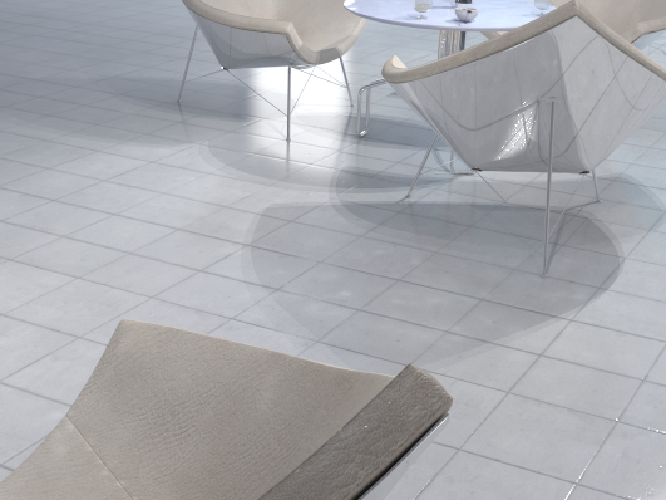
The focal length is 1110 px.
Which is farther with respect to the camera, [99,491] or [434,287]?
[434,287]

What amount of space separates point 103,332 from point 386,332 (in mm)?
705

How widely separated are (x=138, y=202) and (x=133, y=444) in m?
2.17

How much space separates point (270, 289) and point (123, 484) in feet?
4.97

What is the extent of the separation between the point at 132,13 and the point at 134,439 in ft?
19.3

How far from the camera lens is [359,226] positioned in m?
3.53

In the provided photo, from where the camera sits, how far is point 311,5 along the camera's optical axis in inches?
195

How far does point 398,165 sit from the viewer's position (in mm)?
4176

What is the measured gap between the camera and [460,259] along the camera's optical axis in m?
3.29

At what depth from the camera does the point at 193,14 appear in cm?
437

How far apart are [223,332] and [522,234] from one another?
1176 millimetres

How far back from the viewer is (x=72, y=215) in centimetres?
353

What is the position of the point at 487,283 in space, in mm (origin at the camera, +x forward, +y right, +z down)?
(3123, 432, 94)

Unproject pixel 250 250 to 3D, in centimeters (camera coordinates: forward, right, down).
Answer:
(330, -24, 0)

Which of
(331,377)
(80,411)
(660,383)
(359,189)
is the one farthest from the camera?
(359,189)

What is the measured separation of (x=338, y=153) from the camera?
4.29 metres

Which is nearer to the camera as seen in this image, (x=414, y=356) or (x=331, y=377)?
(x=331, y=377)

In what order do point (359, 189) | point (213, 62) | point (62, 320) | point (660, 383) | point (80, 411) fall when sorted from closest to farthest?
point (80, 411) → point (660, 383) → point (62, 320) → point (359, 189) → point (213, 62)

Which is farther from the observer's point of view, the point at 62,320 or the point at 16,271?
the point at 16,271

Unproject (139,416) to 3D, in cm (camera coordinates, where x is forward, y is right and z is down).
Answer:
(160, -28, 24)

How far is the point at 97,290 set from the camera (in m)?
2.98

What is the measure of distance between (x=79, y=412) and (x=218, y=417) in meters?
0.22

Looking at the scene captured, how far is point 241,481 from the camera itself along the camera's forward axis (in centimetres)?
148
